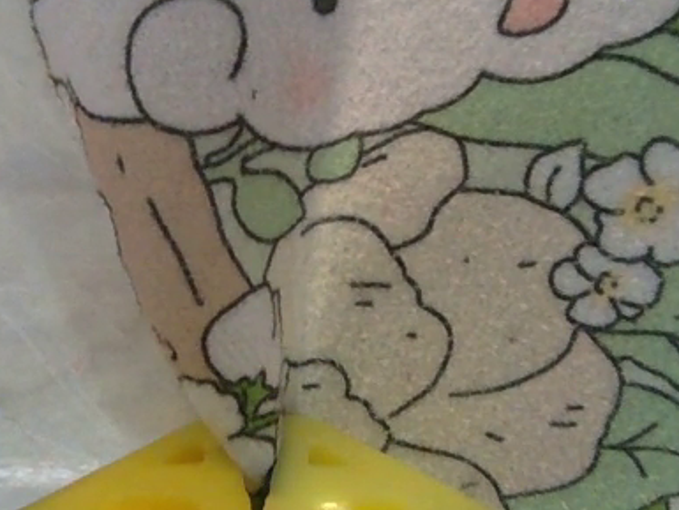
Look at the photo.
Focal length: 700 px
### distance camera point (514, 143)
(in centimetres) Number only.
8.0

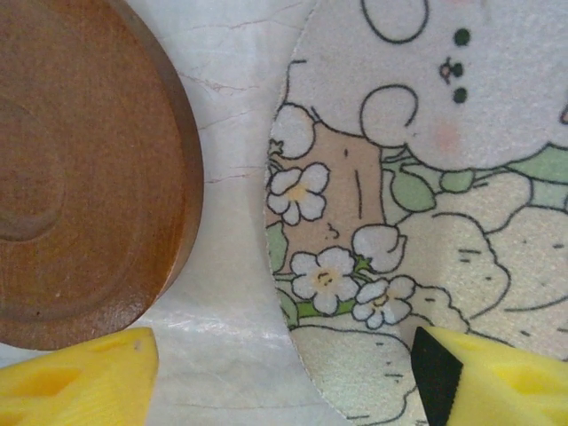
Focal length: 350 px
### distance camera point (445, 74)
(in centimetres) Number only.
7.5

